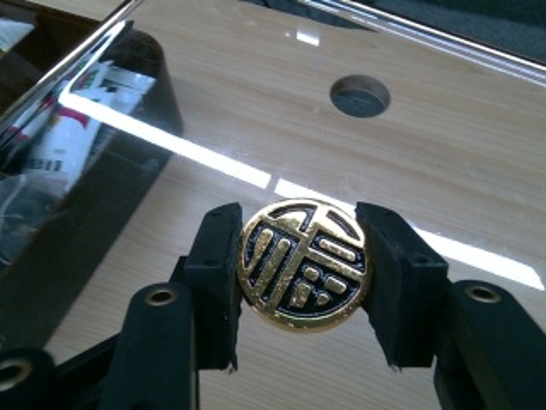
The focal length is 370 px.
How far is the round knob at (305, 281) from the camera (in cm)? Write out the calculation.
Physical size ≈ 3.0 cm
Edge pixels: (305, 199), (305, 328)
Apparent size = 328 − 199 = 129 px
Distance = focal length × physical size / apparent size = 370 × 3.0 / 129 = 8.6 cm
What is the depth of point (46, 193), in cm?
19.7
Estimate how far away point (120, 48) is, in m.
0.273
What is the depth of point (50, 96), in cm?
24.5
